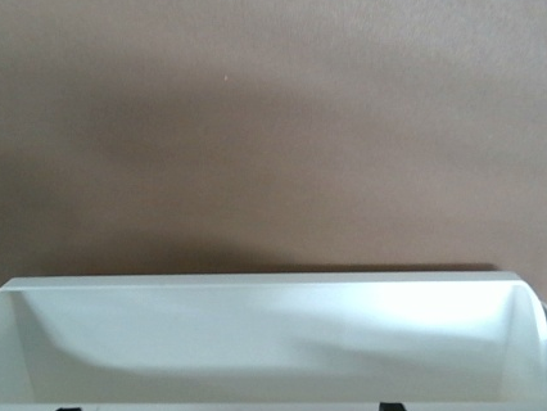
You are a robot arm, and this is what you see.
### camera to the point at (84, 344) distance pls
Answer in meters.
~0.239 meters.

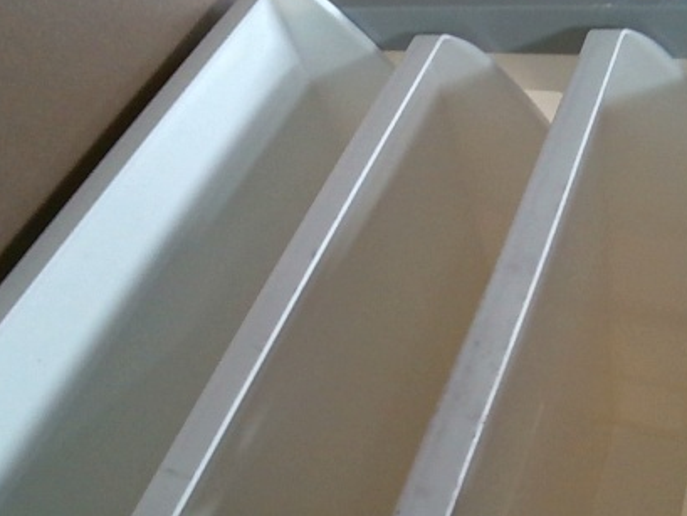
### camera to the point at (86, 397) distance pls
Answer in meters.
~0.218 meters.

